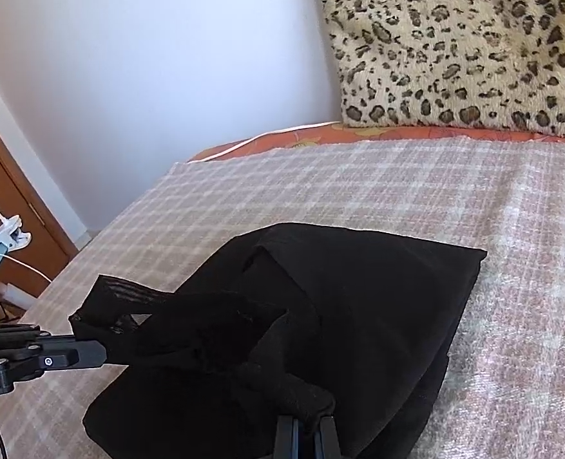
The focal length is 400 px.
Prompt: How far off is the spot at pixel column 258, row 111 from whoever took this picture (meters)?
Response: 0.771 meters

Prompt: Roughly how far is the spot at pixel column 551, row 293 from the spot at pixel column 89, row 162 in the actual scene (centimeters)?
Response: 141.8 centimeters

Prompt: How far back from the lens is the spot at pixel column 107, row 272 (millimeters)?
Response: 479 millimeters

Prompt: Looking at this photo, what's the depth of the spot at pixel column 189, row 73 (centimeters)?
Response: 79.9 centimeters

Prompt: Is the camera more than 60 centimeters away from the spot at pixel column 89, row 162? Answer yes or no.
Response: yes

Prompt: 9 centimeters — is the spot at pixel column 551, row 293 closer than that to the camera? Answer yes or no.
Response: no

